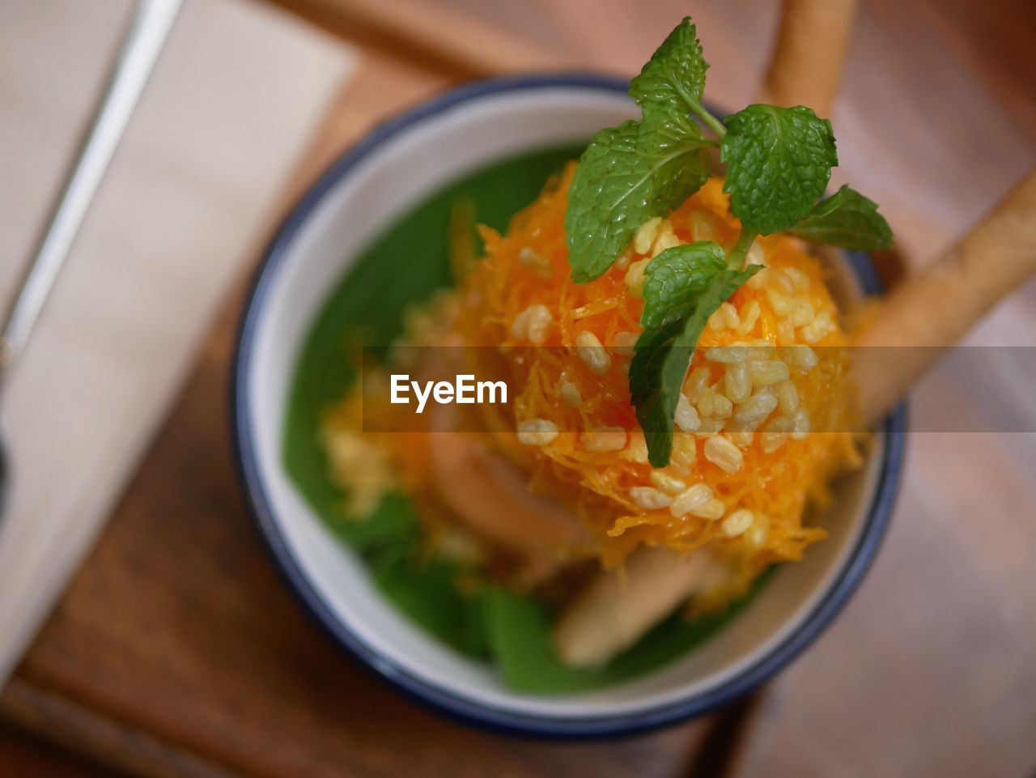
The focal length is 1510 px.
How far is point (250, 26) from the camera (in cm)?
29.3
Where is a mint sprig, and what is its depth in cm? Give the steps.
Location: (673, 175)
Opposite edges: (648, 458), (748, 107)
Size in pixels = sqrt((748 - 648)**2 + (458 - 107)**2) = 365 px
Physical size ~ 4.8 cm
Distance = focal length * physical size / size in pixels = 1510 * 4.8 / 365 = 19.9 cm
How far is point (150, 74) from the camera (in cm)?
29.1
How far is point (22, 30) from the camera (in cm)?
29.2
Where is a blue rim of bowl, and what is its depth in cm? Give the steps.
Location: (401, 673)
Opposite edges: (272, 243), (753, 688)
Size in pixels = sqrt((753 - 272)**2 + (688 - 243)**2) = 655 px
Physical size ~ 10.4 cm
Distance = focal length * physical size / size in pixels = 1510 * 10.4 / 655 = 24.0 cm
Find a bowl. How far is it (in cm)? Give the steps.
Location: (341, 571)
Opposite edges: (320, 177), (709, 711)
Size in pixels = sqrt((709 - 320)**2 + (711 - 177)**2) = 661 px
Physical size ~ 10.9 cm
Distance = focal length * physical size / size in pixels = 1510 * 10.9 / 661 = 24.9 cm
